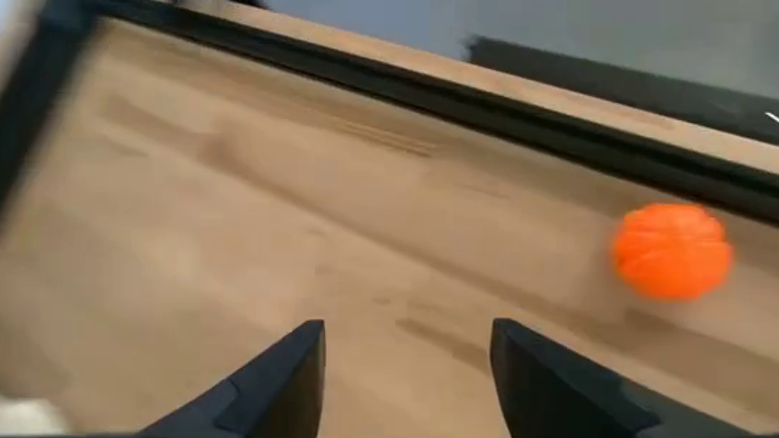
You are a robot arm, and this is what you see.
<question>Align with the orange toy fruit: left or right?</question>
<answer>right</answer>
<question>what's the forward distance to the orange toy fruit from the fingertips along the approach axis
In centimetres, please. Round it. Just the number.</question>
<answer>13</answer>
